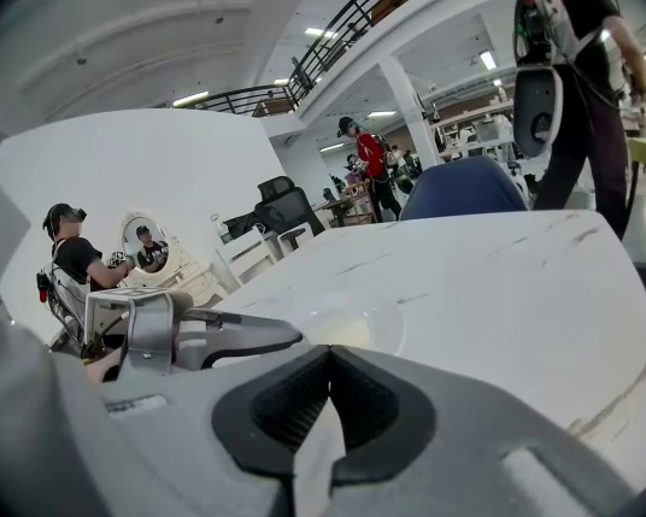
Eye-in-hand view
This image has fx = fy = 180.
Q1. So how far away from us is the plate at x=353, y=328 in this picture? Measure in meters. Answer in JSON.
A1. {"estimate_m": 0.192}

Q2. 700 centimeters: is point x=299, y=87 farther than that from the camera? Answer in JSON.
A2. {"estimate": false}

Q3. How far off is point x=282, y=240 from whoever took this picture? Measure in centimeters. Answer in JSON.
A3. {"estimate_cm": 121.7}

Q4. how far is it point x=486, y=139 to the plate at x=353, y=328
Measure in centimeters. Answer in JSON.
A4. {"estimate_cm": 288.8}

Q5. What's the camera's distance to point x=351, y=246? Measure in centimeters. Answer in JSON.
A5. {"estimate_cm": 40.6}

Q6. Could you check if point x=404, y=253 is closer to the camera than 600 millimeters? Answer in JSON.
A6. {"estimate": true}

